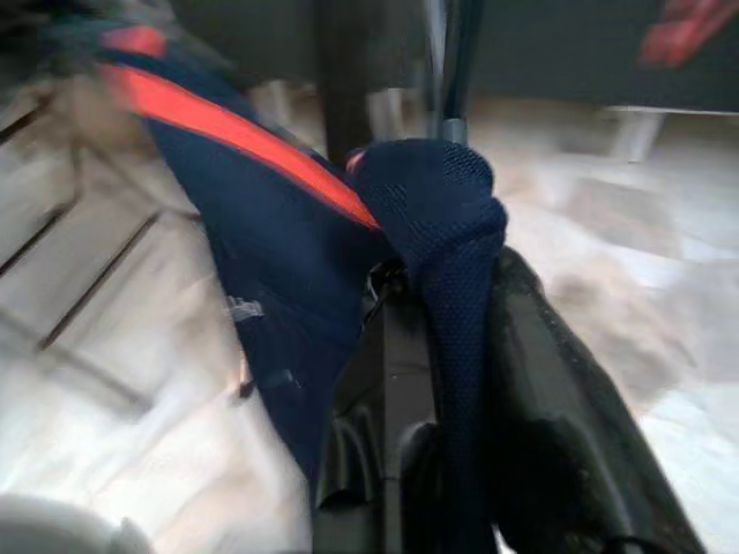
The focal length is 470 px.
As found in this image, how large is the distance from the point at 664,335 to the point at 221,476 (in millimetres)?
868

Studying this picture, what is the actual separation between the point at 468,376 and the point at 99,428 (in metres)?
0.997

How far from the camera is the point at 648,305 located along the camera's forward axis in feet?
3.093

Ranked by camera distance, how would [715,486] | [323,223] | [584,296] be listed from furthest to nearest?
[584,296] → [715,486] → [323,223]

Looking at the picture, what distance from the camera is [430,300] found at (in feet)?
0.221

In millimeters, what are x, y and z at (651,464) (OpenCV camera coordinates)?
(34, 24, 57)

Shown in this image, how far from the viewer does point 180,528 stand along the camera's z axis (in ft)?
2.474

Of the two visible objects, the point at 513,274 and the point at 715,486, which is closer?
the point at 513,274

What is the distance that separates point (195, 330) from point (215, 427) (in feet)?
0.747

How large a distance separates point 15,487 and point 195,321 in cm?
41.2

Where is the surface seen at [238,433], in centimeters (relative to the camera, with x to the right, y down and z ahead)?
(-24.4, 29.2, 84.2)

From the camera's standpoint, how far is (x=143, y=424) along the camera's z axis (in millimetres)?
864

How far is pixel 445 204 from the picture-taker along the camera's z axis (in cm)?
7.1

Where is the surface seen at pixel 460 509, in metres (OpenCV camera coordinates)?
(0.012, 0.031, 0.061)

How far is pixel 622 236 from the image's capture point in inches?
41.75

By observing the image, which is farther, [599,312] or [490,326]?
[599,312]

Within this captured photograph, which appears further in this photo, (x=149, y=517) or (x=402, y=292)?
(x=149, y=517)

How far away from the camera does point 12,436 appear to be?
866mm

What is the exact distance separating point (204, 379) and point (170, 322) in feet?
0.579

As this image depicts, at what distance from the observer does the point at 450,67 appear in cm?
10.7

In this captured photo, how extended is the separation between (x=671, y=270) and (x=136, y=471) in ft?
3.702

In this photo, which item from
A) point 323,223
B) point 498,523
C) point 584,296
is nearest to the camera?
point 498,523

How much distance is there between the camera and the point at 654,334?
0.904 metres
